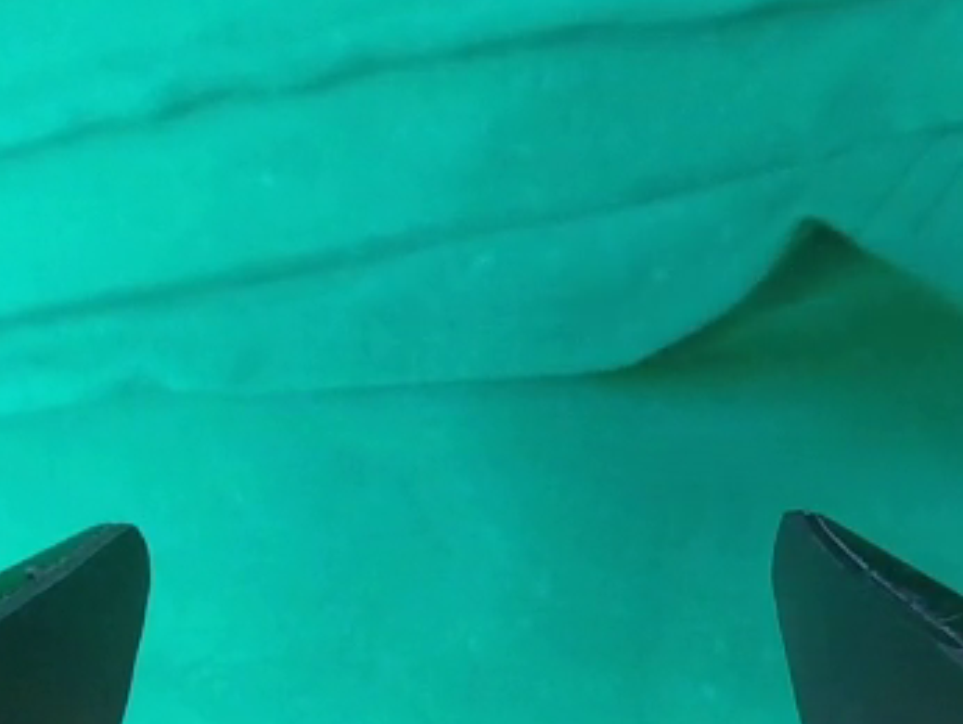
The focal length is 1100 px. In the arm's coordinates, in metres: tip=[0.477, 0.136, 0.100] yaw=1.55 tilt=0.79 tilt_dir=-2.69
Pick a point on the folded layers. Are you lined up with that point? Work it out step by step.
Folded layers: pixel (438, 199)
Spot straight below the gripper: (615, 441)
Error right in the image ~ -0.034 m
Error up in the image ~ 0.045 m
Image right, in the arm's axes = (cos(yaw), sin(yaw)) = (cos(1.55), sin(1.55)) = (0.021, 1.000)
Image up, in the arm's axes = (-sin(yaw), cos(yaw)) = (-1.000, 0.021)
Move = error right * image right + error up * image up = -0.034 * (0.021, 1.000) + 0.045 * (-1.000, 0.021) = (-0.046, -0.033) m
Target = tip + move = (0.477, 0.136) + (-0.046, -0.033) = (0.431, 0.103) m
Length of the move = sqrt((-0.046)**2 + (-0.033)**2) = 0.057 m
Lined up (within 0.02 m)? 0.057 >= 0.02, so no
